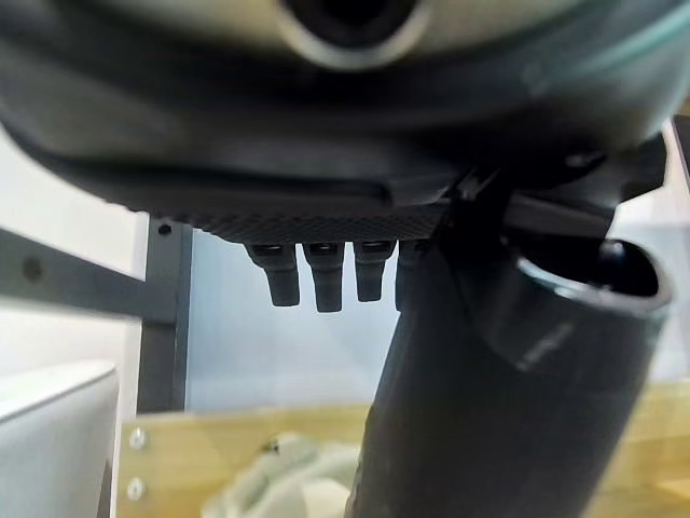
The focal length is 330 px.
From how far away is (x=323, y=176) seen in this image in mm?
56

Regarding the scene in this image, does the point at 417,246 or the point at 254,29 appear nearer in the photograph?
the point at 254,29

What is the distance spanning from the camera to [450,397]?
6.0 centimetres

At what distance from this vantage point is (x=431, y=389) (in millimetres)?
63

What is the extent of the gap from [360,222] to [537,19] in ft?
0.151

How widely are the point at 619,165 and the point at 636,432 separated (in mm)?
250

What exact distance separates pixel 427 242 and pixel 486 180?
0.066 feet

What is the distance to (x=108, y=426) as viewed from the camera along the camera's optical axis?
0.121 m

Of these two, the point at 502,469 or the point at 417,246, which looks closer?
the point at 502,469

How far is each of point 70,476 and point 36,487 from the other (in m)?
0.011

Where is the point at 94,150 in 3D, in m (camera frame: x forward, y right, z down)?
(0.052, -0.042, -0.019)

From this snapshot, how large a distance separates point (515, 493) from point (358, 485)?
4.6 centimetres

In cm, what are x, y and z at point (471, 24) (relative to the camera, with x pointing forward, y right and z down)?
(4.0, 1.4, -3.0)

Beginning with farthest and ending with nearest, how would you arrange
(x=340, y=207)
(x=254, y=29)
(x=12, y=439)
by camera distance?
(x=12, y=439)
(x=340, y=207)
(x=254, y=29)

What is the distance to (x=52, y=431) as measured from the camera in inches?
3.98

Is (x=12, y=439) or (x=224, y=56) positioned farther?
(x=12, y=439)

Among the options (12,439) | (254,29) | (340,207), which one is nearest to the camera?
(254,29)

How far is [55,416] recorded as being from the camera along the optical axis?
103mm

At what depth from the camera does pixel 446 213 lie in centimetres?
6.2

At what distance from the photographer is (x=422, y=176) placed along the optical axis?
5.6 cm

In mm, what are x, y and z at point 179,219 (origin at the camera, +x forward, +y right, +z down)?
(67, -37, -11)

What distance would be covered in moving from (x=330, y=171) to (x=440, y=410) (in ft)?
0.159

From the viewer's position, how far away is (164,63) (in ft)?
0.146
